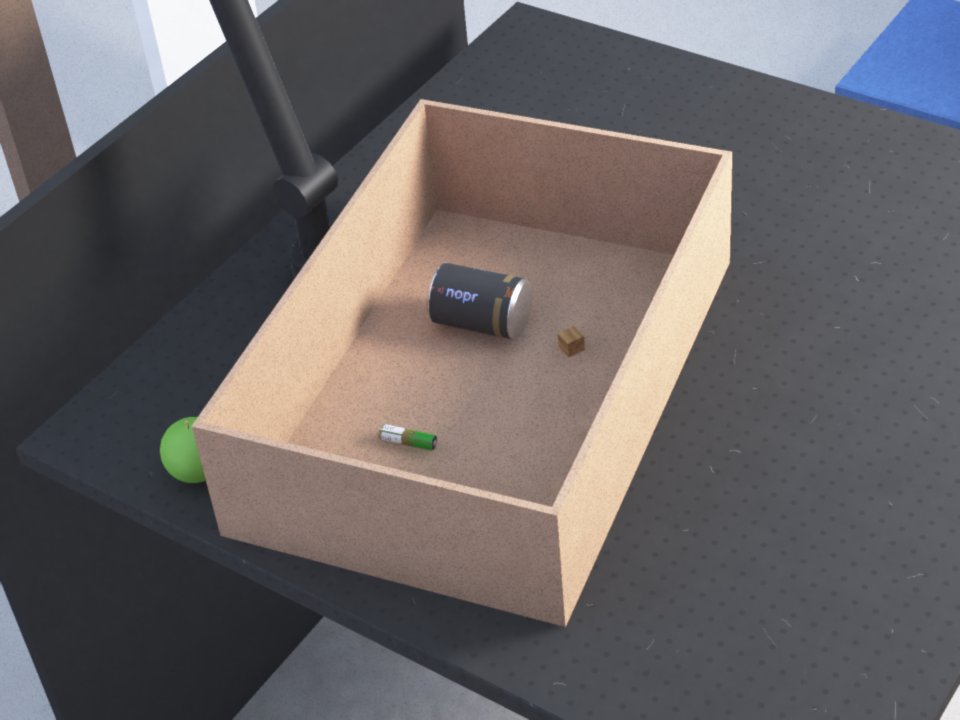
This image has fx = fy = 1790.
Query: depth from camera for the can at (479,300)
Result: 211 cm
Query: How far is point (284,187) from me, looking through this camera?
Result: 216 cm
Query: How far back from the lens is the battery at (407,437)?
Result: 202 cm
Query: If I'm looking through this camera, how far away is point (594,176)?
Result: 220 cm
